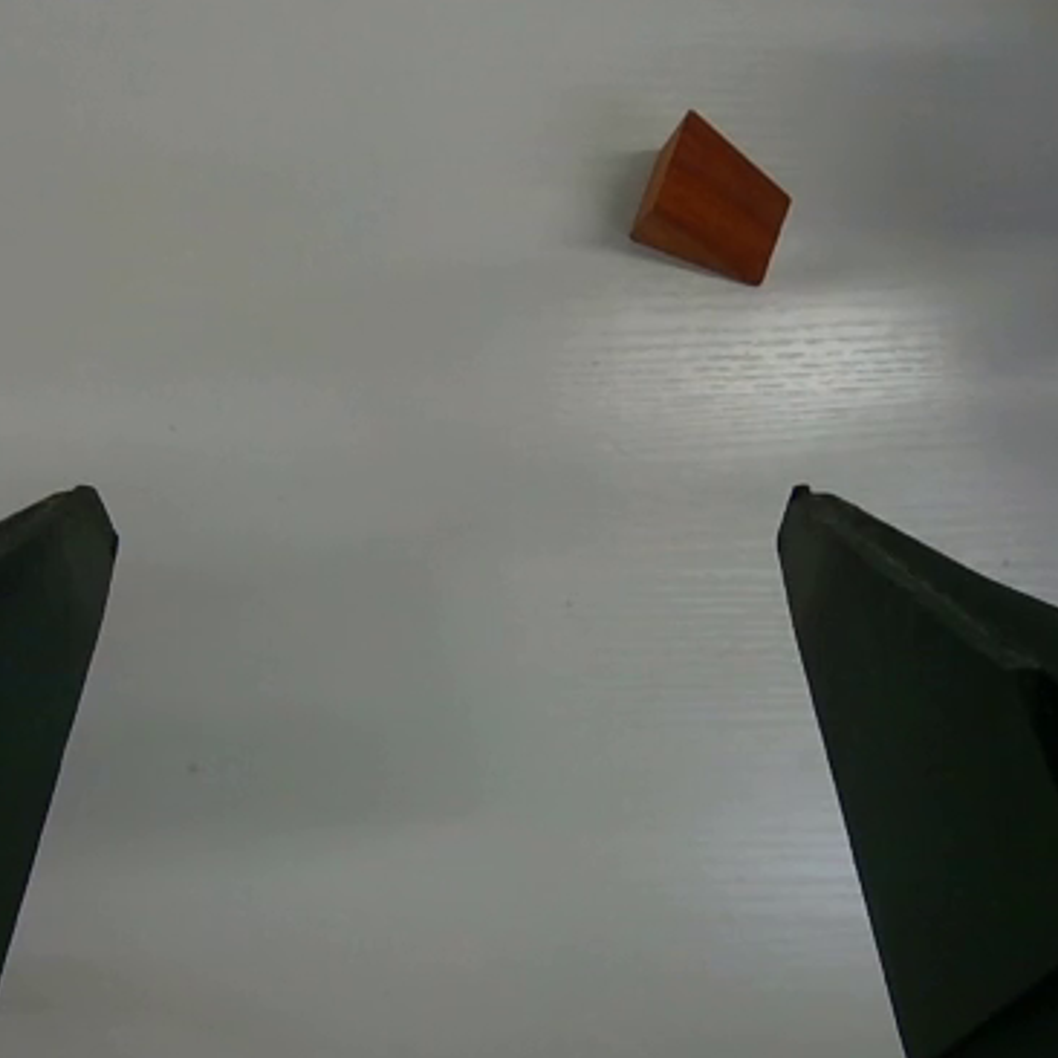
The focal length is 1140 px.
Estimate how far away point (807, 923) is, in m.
0.324
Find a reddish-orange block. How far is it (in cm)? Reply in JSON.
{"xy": [715, 212], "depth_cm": 31.3}
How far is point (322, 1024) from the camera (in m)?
0.318
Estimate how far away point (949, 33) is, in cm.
34.2
